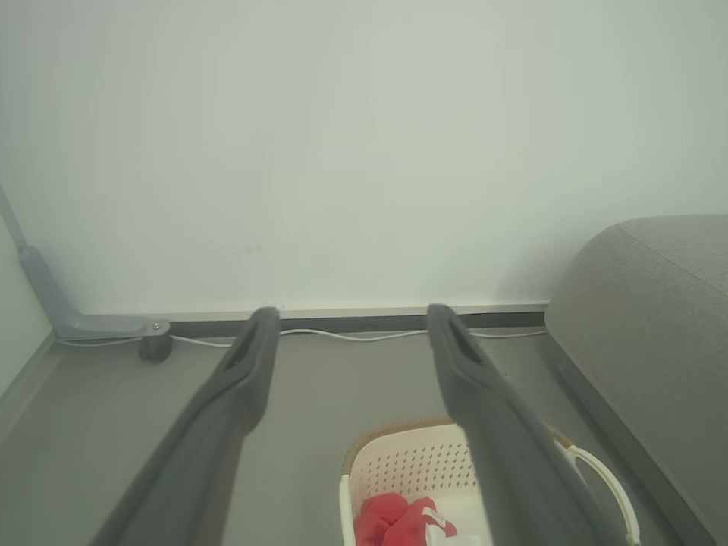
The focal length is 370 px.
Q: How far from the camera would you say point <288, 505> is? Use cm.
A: 52.3cm
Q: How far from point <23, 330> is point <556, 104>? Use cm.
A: 101.1cm
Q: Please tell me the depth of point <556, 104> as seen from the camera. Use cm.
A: 63.4cm
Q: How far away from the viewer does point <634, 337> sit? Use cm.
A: 52.2cm
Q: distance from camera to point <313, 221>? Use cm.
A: 70.4cm
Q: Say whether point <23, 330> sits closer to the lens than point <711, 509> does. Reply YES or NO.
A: NO
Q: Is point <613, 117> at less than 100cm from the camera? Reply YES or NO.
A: YES
